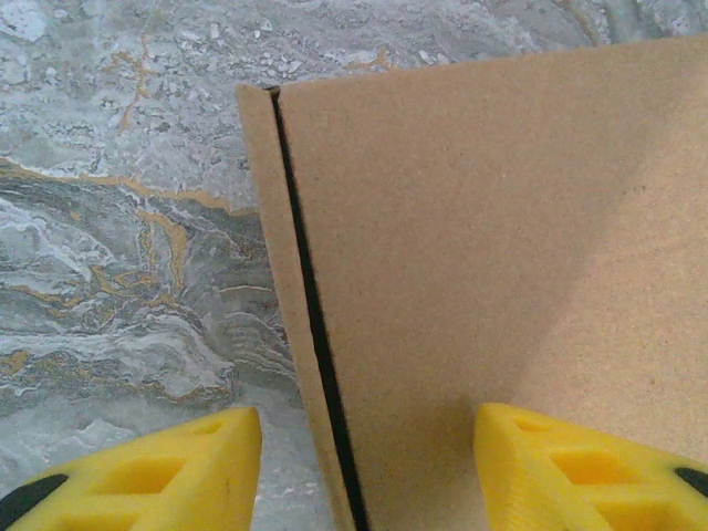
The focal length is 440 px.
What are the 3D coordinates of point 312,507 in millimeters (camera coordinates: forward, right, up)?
(129, -14, -72)

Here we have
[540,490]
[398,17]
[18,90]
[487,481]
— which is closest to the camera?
[540,490]

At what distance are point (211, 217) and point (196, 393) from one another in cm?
4.9

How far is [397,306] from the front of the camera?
3.64 inches

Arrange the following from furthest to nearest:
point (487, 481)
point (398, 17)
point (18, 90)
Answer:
point (398, 17) > point (18, 90) > point (487, 481)

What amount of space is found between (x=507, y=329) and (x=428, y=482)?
0.128 feet

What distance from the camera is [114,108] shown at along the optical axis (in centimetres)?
11.0

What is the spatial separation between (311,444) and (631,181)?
0.11 meters

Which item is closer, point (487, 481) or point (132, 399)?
point (487, 481)

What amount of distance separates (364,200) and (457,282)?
0.03m

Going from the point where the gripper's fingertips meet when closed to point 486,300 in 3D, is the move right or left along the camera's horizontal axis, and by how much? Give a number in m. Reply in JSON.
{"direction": "right", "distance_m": 0.027}

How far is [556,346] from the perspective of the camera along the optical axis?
10.1cm

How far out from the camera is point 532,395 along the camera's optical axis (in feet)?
0.33

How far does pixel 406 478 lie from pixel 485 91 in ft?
0.28

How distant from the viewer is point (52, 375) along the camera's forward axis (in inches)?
4.36

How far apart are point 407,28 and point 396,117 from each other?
0.179ft

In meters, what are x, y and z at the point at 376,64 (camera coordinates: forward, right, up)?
(0.125, 0.005, 0.058)

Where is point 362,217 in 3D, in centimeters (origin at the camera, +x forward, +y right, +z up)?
(8.9, 0.1, 1.0)

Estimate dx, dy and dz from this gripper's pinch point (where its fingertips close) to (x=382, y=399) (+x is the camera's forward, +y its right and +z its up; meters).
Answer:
(0.001, 0.004, 0.006)

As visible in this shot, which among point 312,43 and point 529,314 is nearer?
point 529,314

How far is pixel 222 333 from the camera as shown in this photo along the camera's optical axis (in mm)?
120

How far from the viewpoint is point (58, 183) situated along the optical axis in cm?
10.8

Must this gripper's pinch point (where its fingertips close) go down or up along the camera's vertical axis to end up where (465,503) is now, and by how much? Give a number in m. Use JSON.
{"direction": "down", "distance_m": 0.020}

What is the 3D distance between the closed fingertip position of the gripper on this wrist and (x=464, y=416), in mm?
23

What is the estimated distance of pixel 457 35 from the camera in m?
0.13

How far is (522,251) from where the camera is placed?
0.319ft
